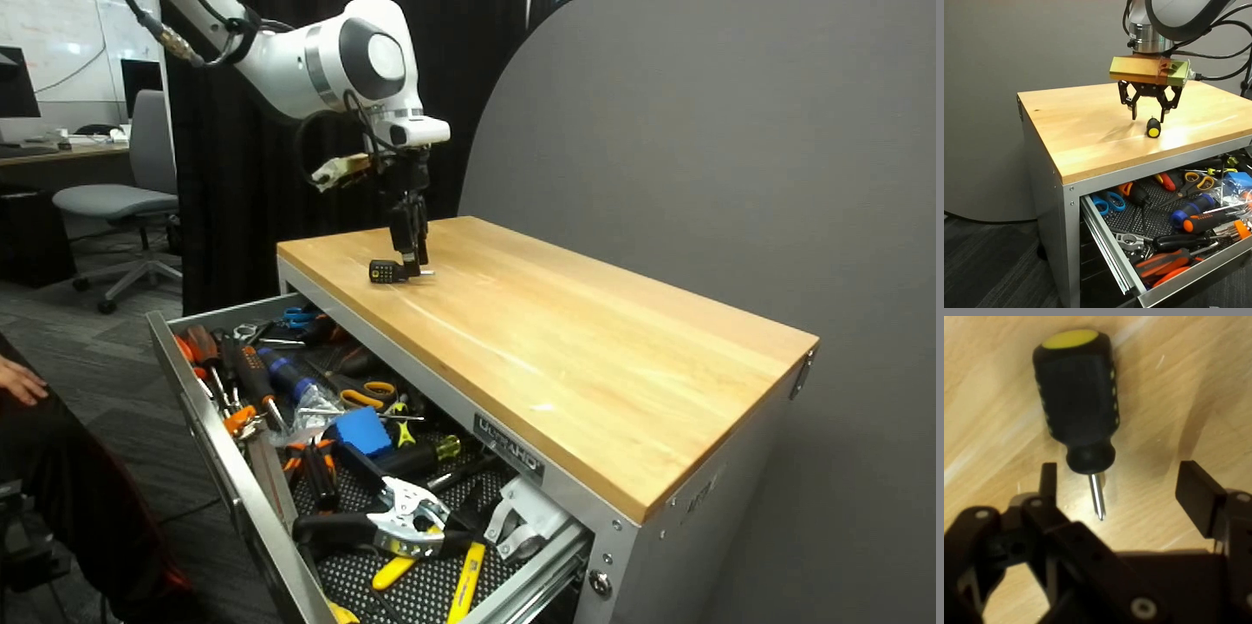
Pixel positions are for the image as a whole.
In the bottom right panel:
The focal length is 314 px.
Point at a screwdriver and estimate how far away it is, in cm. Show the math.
Location: (1080, 396)
Edges: (1049, 431), (1119, 419)
Size in the image = sqrt((1119 - 1049)^2 + (431 - 419)^2) = 71 px
True size: about 3.8 cm
Depth = focal length * true size / size in the image = 314 * 3.8 / 71 = 16.8 cm
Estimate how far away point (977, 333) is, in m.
0.17
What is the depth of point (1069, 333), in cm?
16.1
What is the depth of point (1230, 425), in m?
0.19
